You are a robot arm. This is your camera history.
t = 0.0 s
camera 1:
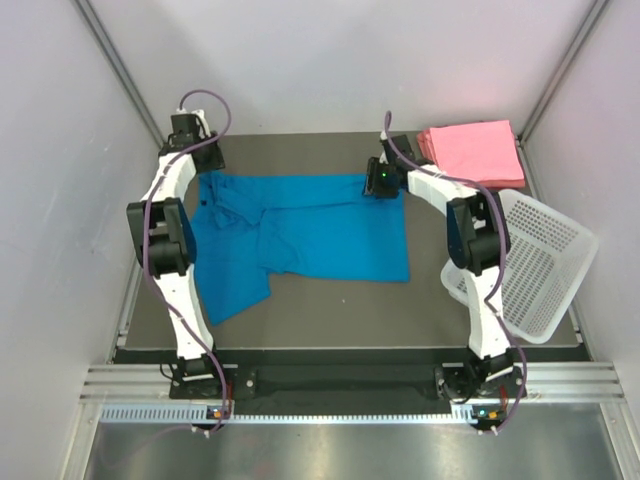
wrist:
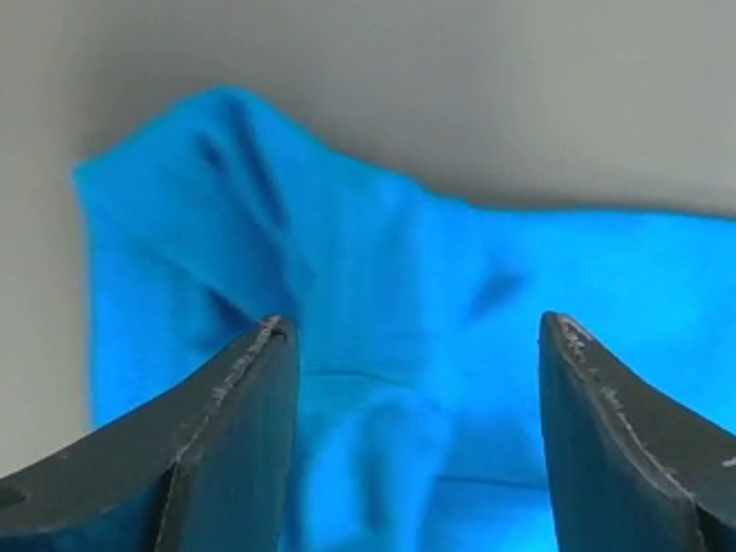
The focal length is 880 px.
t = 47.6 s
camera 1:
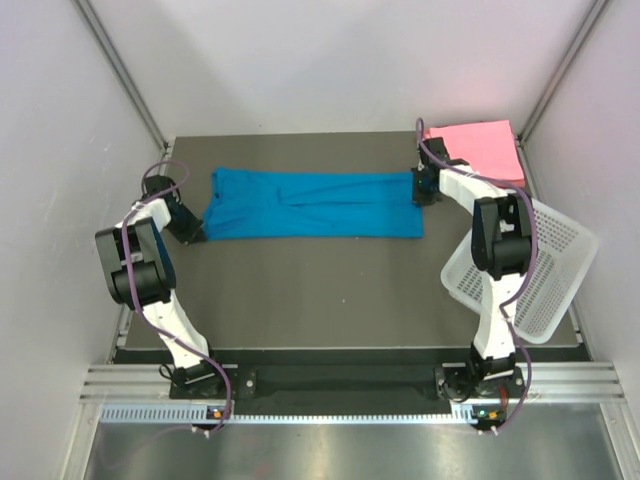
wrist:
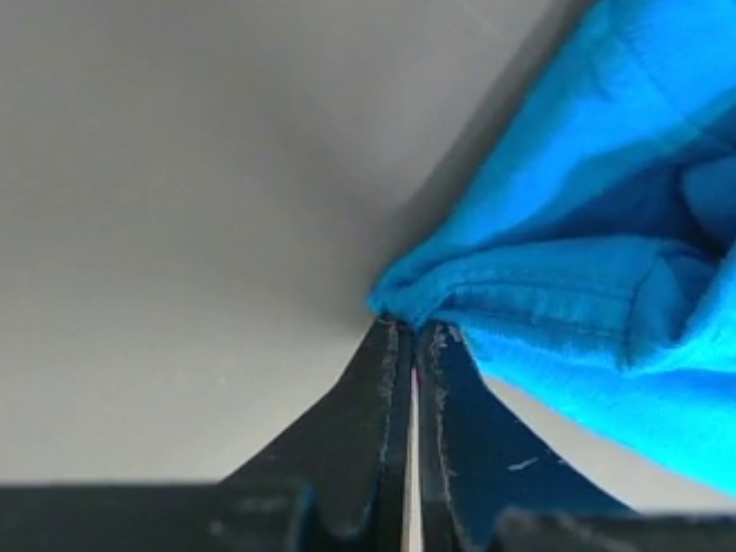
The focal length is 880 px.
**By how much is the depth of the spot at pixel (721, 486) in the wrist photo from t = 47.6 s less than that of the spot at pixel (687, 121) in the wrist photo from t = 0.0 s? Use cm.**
5.0 cm

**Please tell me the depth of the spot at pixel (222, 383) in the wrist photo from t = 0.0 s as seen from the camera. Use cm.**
11.1 cm

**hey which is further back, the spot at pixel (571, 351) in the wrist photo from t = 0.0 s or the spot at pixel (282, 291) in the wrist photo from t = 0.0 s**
The spot at pixel (282, 291) in the wrist photo from t = 0.0 s

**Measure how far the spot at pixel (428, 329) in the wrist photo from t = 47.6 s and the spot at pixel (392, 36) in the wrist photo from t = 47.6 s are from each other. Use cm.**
4.5 cm

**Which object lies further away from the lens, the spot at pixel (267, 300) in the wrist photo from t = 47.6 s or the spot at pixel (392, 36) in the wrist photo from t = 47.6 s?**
The spot at pixel (267, 300) in the wrist photo from t = 47.6 s

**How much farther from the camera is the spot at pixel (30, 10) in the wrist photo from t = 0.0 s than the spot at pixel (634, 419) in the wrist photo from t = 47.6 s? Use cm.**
5.4 cm

